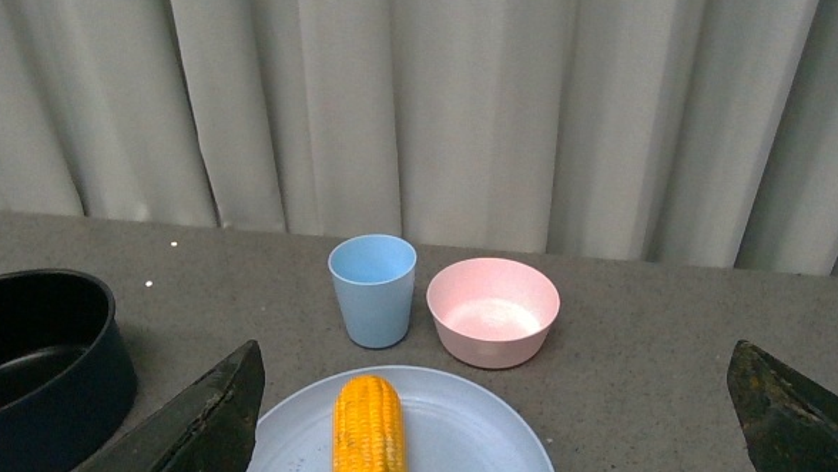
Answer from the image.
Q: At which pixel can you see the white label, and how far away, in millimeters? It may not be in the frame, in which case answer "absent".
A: absent
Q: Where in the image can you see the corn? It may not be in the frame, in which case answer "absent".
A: [369, 467]
